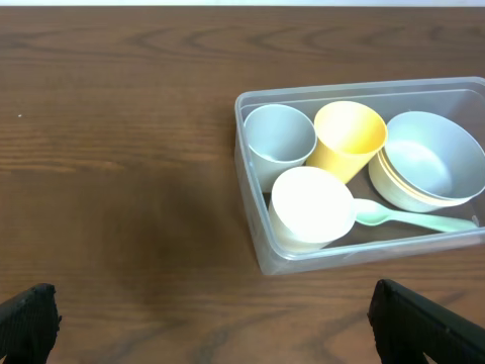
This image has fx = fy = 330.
camera to the white cup at pixel (311, 210) distance pls
A) 293 millimeters
B) 64 millimeters
C) 137 millimeters
A
How far do I shift left or right to line up with the white cup at pixel (311, 210)?
A) right by 93 millimeters
B) left by 93 millimeters
A
Need to know: does aligning with the yellow cup at pixel (350, 125) require a leftward move of the jaws?
A) No
B) Yes
A
What's the depth of the yellow cup at pixel (350, 125) in this frame?
A) 778 millimeters
B) 1625 millimeters
C) 372 millimeters
C
